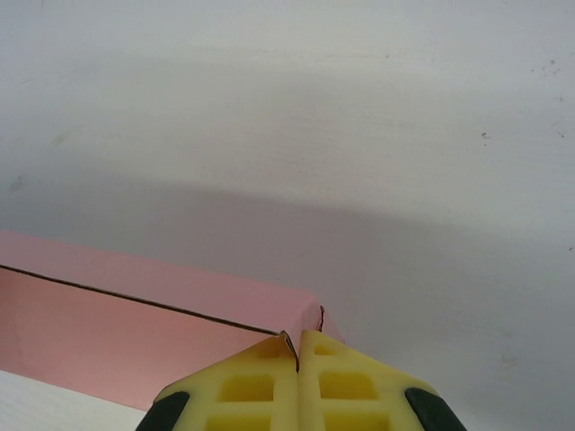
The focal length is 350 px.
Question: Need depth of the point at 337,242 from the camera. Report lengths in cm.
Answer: From where the picture was taken, the point at 337,242 is about 21.8 cm away.

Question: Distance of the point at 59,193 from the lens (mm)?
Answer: The point at 59,193 appears at a camera distance of 282 mm.

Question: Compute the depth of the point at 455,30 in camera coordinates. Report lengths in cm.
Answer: Measured from the camera, the point at 455,30 is 26.0 cm away.

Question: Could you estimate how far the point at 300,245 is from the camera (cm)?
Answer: Relative to the camera, the point at 300,245 sits at a depth of 22.2 cm.

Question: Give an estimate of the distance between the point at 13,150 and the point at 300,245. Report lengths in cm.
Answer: The point at 13,150 and the point at 300,245 sit about 28.2 cm from each other.

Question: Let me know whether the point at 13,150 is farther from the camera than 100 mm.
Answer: Yes

